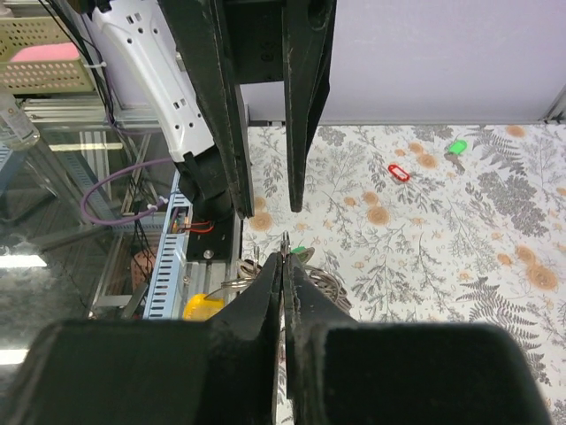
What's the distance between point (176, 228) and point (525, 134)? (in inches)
They're about 29.3 in apart.
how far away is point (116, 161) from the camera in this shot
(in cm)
The depth is 69.6 cm.
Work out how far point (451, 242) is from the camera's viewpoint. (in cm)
56.9 cm from the camera.
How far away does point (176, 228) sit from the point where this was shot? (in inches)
It's about 22.8 in away.
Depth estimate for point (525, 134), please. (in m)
The depth is 0.737 m.
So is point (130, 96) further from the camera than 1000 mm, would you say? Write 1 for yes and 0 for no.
0
